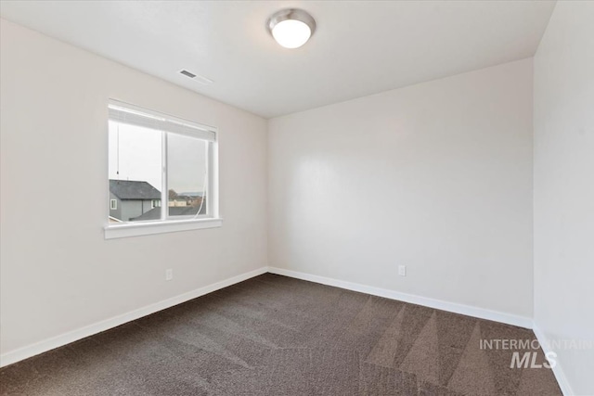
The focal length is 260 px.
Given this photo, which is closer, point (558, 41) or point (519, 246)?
point (558, 41)

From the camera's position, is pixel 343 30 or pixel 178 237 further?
pixel 178 237

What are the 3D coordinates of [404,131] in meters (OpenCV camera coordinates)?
(1.29, -0.80, 3.13)

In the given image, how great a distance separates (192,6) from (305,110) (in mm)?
2318

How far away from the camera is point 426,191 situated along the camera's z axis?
2.99 meters

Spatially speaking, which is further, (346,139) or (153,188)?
(346,139)

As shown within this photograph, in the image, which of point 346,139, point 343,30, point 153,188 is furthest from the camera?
point 346,139

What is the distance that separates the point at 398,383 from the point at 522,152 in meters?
2.34

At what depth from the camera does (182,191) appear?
3275 mm

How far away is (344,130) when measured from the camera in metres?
3.60

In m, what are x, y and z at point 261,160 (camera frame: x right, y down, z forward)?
(-0.59, -0.61, 4.28)

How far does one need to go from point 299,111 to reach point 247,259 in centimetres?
240

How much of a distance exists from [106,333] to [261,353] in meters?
1.47

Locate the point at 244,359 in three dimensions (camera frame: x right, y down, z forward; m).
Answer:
(-0.41, 1.25, 2.02)

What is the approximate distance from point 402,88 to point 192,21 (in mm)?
2369

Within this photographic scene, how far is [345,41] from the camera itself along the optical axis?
2.20 m

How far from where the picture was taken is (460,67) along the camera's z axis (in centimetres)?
264

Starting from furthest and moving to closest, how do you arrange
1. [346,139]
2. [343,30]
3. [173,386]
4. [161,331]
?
[346,139], [161,331], [343,30], [173,386]

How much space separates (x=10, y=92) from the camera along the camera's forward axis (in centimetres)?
195

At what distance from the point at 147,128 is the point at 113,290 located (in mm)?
1680

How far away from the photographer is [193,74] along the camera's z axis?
2791 mm

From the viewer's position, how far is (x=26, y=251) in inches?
79.0

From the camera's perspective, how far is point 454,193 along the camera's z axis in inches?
111
